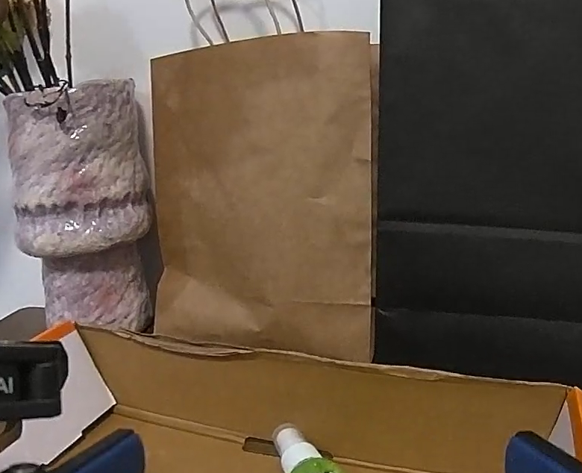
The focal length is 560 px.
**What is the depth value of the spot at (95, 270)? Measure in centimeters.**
About 48.1 centimeters.

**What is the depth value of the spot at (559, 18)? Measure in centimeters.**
About 31.4 centimeters.

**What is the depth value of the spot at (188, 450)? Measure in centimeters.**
About 33.0 centimeters.

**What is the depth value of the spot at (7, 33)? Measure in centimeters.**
About 41.3 centimeters.

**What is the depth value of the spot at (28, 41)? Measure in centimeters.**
About 45.0 centimeters.

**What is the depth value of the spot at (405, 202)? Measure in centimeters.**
About 37.1 centimeters.

